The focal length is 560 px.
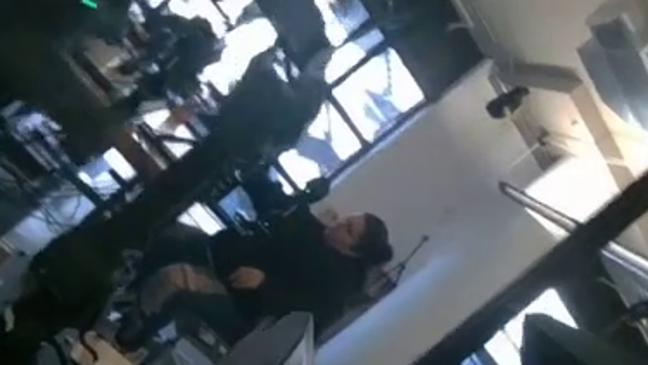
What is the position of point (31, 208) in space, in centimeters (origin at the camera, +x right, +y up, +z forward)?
(-127.3, -12.0, 257.4)

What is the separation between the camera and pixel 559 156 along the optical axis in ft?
16.196

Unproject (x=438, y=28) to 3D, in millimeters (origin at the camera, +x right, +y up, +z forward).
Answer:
(1013, 1344, 4964)

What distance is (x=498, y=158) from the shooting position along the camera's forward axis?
5032 mm

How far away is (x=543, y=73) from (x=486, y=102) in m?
0.680

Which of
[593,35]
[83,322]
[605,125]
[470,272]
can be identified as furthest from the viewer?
[470,272]

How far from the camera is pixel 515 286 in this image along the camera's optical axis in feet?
2.282

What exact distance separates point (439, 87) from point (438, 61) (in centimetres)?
22.5

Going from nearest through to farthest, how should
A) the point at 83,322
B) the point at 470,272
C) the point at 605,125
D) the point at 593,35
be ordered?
the point at 83,322, the point at 593,35, the point at 605,125, the point at 470,272

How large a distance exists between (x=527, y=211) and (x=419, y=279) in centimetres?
117.6

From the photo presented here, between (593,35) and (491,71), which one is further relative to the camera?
(491,71)

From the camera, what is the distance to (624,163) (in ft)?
13.163

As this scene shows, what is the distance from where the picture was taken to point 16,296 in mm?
637

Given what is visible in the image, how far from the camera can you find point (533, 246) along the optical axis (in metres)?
4.998

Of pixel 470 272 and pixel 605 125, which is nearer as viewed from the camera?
pixel 605 125

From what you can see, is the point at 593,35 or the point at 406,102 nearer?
the point at 593,35

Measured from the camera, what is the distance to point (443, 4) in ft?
16.244

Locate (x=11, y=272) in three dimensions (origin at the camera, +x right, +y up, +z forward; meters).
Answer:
(-0.371, -0.109, 0.694)

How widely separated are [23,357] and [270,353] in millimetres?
622

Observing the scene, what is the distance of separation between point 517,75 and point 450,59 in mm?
607

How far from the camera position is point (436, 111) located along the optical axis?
5003 mm

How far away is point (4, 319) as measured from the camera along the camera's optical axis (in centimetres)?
60.8

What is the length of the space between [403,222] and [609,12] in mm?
2582
